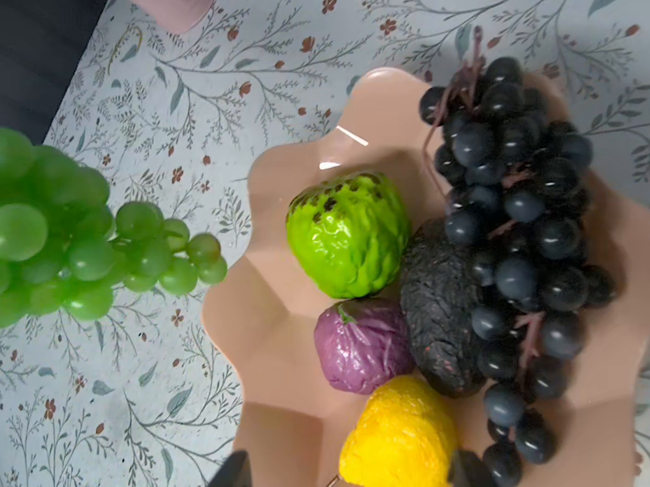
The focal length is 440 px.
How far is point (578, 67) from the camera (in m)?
0.283
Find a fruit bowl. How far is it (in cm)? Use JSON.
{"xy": [260, 310], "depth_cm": 29.2}
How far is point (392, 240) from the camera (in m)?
0.249
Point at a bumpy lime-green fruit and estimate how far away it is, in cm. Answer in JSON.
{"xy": [348, 225], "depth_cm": 23.7}
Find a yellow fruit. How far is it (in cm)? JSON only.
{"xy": [400, 441], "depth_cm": 20.3}
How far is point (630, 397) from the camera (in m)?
0.183
